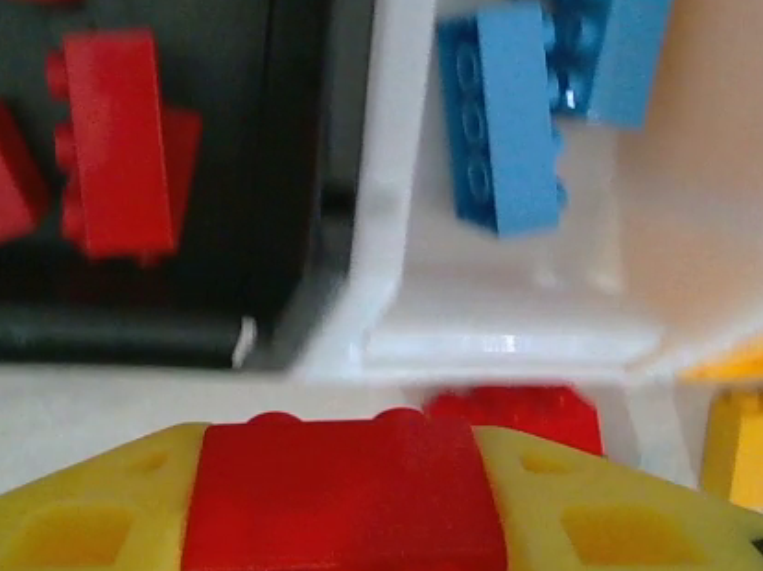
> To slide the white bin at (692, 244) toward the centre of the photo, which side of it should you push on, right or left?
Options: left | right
right
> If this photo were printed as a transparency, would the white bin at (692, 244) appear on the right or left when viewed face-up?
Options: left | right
right
